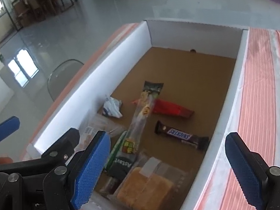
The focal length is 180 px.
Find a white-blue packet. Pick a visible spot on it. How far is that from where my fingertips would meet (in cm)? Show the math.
Where the fingertips would meet: pixel (167, 135), depth ≈ 12.9 cm
White-blue packet: pixel (111, 108), depth ≈ 38.6 cm
Forward = object depth − fingertip depth = 38.6 − 12.9 = 25.7 cm
Right of the fingertips ≈ -12.2 cm
Down from the fingertips ≈ 1.3 cm
Total distance = √(forward² + right² + down²) = √(25.7² + (-12.2)² + 1.3²) = 28.5 cm
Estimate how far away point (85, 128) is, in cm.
35.7
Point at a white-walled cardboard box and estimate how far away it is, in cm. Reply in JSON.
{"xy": [229, 103], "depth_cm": 26.7}
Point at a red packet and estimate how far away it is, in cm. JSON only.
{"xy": [172, 109], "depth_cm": 37.4}
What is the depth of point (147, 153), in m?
0.321
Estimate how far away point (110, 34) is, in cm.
200.6
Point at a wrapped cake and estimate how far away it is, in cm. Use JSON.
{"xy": [146, 193], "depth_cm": 23.2}
